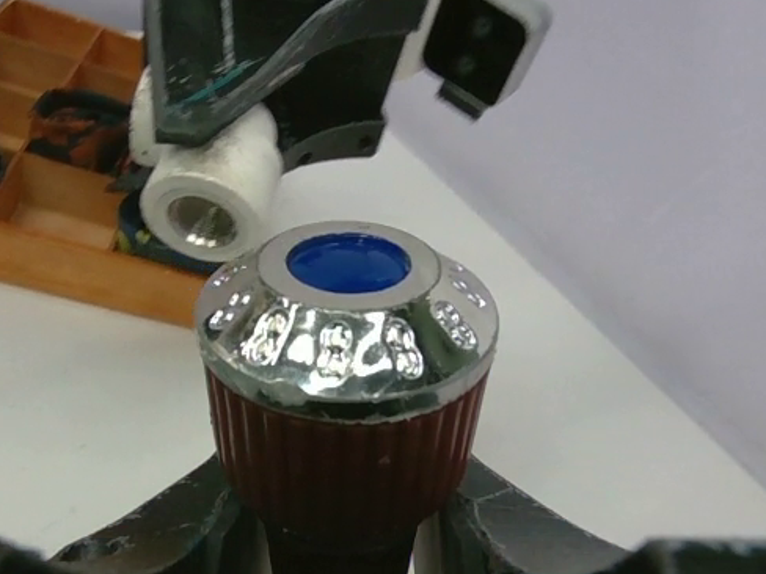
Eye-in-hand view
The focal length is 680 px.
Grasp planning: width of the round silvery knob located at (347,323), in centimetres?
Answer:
3.4 cm
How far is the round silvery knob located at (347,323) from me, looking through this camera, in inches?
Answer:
3.0 in
